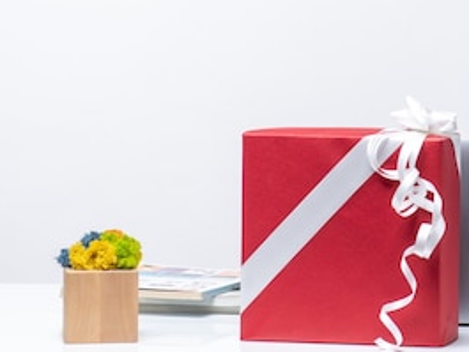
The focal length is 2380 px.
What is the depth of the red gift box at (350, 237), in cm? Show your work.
Opposite edges: (240, 236), (459, 236)
Real span ~ 25.9 cm
Apparent span = 459 - 240 = 219 px
Distance = focal length * real span / apparent span = 2380 * 25.9 / 219 = 281.5 cm
